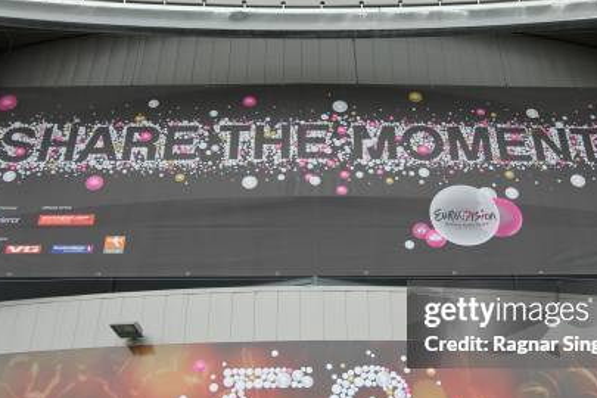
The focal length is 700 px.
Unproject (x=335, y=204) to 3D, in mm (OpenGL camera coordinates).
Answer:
(321, -45, -6037)

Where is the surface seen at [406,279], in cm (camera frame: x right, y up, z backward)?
(91, -68, -582)

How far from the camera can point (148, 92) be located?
6854mm

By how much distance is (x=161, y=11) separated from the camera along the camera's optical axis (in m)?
6.38

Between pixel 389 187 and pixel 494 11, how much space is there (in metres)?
1.86

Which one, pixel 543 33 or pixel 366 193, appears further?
pixel 543 33

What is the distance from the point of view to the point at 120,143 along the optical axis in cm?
648

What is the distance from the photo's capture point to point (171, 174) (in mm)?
6252

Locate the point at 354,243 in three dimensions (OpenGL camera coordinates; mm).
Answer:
(471, -377, -5824)

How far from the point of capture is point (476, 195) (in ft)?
19.8

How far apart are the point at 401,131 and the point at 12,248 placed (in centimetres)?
354

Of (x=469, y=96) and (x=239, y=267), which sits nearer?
(x=239, y=267)

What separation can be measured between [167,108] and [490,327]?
3583 millimetres

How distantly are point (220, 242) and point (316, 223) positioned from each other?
2.70 ft

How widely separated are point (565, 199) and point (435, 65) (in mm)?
2055

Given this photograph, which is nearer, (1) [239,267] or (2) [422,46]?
(1) [239,267]

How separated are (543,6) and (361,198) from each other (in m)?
2.38

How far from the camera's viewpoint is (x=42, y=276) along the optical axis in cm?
567

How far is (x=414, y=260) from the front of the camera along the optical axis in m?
5.66

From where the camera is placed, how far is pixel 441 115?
6.63m

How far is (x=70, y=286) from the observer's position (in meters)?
6.01
